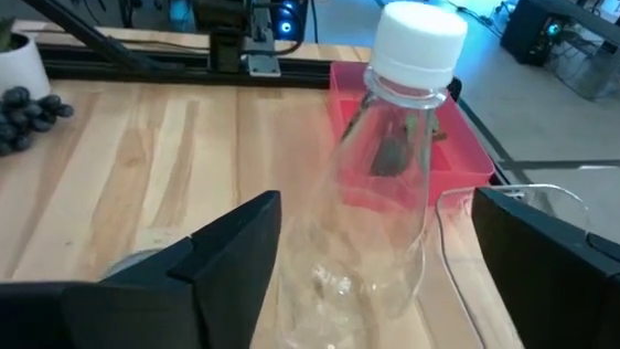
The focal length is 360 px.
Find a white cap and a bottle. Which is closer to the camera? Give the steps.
White cap: pixel (420, 35), depth ≈ 11.3 cm
Bottle: pixel (351, 249), depth ≈ 17.9 cm
Compare the depths: 11.3 < 17.9
Answer: white cap
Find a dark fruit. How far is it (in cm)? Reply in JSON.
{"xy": [64, 112], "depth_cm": 43.8}
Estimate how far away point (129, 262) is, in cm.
29.6
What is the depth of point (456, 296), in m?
0.370
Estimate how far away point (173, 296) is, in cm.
5.4
